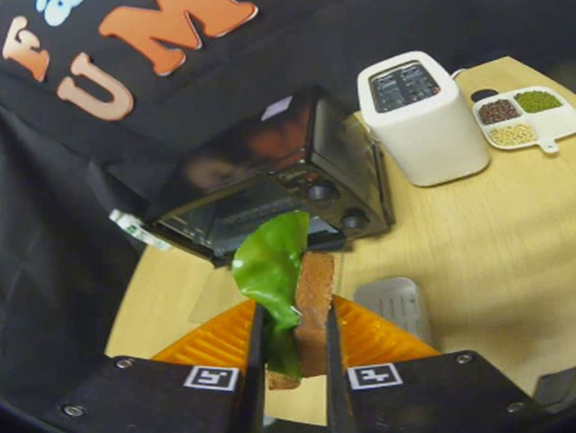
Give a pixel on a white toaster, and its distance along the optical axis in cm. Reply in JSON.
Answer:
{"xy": [425, 118], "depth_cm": 33.1}

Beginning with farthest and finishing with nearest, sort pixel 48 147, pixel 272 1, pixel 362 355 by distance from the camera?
pixel 48 147
pixel 272 1
pixel 362 355

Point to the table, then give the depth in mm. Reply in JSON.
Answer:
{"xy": [534, 236], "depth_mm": 288}

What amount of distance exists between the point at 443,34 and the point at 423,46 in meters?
0.066

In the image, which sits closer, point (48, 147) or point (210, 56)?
point (210, 56)

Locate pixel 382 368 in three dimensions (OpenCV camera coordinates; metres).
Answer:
(0.026, 0.050, 0.076)

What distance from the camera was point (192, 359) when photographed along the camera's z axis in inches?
3.54

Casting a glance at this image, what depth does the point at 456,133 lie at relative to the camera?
0.340 m

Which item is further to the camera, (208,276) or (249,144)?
(208,276)

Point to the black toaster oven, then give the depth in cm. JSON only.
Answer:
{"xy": [277, 185], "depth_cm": 35.0}

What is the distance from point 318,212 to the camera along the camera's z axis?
0.383 m

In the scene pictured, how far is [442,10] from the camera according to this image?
0.510 metres

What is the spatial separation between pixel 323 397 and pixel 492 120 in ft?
1.738

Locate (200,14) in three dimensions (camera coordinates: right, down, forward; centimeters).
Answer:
(-22.8, -57.9, 61.0)

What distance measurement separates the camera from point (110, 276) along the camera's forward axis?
112.2 cm

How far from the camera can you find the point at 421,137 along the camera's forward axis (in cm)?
35.8

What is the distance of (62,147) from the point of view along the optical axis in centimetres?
110.5

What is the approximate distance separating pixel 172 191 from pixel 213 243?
15.0 centimetres

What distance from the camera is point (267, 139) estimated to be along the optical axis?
16.08 inches

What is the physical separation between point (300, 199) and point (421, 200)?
0.197 metres
